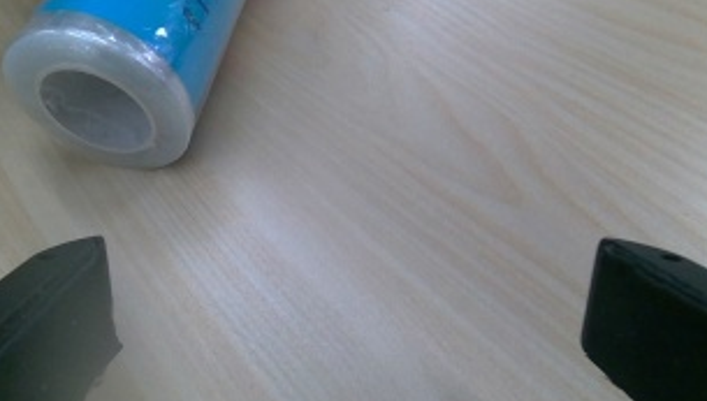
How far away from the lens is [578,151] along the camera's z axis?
0.19m

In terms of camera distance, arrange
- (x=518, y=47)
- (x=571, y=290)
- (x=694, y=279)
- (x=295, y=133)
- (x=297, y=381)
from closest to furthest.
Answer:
(x=694, y=279), (x=297, y=381), (x=571, y=290), (x=295, y=133), (x=518, y=47)

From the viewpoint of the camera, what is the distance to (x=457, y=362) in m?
0.14

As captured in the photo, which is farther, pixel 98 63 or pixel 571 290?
pixel 571 290

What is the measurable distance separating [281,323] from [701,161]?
0.16 metres

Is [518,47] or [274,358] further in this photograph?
[518,47]

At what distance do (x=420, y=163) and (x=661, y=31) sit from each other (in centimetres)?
13.1

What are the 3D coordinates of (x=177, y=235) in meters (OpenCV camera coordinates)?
(-0.059, 0.012, 0.164)

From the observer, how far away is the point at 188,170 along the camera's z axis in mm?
180

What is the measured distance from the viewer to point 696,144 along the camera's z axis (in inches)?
7.75

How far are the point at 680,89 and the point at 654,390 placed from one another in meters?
0.17

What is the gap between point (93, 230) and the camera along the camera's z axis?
0.16m

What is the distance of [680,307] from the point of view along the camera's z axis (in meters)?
0.08

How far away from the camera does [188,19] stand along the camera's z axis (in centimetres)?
15.7

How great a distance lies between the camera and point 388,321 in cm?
15.1

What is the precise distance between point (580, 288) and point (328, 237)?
79 millimetres

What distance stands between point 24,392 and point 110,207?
0.393ft

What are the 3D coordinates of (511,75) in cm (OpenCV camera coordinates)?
(6.3, -5.1, 21.4)

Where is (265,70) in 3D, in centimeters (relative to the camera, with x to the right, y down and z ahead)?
(-3.7, -5.4, 21.1)

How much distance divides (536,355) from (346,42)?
0.15m

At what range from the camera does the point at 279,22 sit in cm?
22.9

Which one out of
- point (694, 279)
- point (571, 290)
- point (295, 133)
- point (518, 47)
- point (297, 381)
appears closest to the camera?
point (694, 279)
